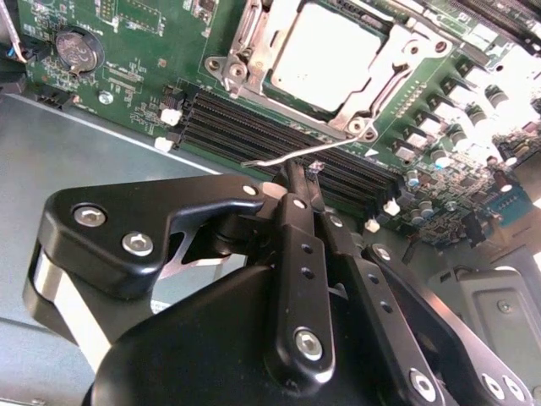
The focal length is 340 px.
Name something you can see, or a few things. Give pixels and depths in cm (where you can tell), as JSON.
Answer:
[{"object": "cpu cover", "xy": [254, 38], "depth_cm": 15.4}, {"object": "coin battery", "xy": [76, 49], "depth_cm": 16.7}, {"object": "thin wire locking lever", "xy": [336, 144]}]

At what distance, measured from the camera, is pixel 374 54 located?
6.01 inches

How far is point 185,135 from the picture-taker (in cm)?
20.1

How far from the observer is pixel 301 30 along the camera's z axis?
148 mm

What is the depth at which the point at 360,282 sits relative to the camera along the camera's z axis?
0.291ft

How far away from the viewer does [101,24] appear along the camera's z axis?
163 millimetres

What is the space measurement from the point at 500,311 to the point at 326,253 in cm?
14.2

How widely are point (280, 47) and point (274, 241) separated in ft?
0.326

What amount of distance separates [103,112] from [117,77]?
0.029 m

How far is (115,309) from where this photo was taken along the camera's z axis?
2.63 inches

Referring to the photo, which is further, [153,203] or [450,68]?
[450,68]

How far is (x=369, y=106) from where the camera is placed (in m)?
0.173

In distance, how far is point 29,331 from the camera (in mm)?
124

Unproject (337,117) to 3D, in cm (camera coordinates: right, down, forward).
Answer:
(3.6, -4.4, 17.8)

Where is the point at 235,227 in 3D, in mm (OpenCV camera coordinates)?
(-11, 8, 107)

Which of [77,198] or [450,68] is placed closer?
[77,198]

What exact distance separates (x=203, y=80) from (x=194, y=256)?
111mm

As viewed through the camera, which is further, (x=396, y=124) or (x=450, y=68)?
(x=396, y=124)
